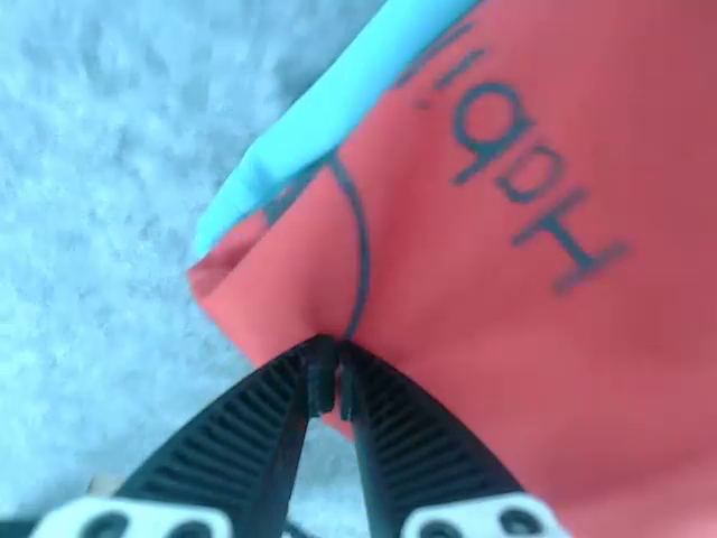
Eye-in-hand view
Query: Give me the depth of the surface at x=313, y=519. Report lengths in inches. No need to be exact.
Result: It's roughly 10in from the lens.
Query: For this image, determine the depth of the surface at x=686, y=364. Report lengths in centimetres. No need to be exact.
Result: Roughly 13cm.
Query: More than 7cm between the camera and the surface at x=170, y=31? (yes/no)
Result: yes
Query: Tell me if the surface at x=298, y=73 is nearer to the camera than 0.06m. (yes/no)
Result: no
